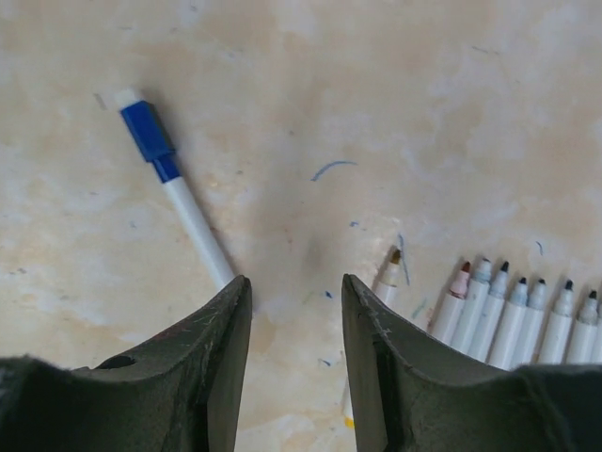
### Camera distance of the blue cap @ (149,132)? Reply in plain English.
The depth of the blue cap @ (149,132) is 16.6 cm.

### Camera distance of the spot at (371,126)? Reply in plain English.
The depth of the spot at (371,126) is 18.1 cm.

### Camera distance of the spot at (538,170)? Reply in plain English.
The depth of the spot at (538,170) is 18.6 cm.

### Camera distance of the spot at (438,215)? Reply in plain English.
The depth of the spot at (438,215) is 18.7 cm.

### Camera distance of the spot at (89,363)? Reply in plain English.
The depth of the spot at (89,363) is 19.2 cm.

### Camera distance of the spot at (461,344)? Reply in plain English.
The depth of the spot at (461,344) is 18.9 cm.

